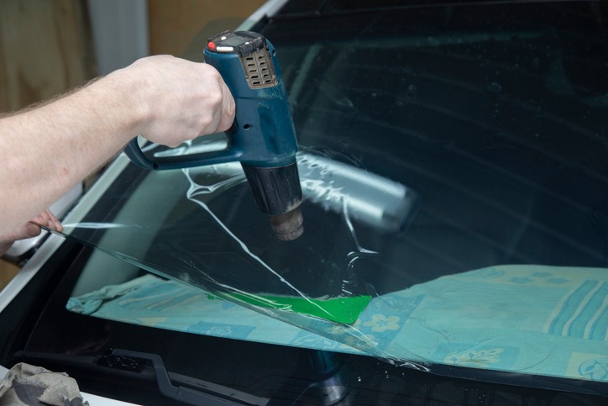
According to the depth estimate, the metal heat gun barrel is 1.22 meters from the camera.
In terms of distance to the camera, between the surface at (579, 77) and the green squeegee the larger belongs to the surface at (579, 77).
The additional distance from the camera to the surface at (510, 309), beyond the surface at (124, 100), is 0.16 meters.
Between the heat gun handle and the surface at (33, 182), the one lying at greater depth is the heat gun handle.
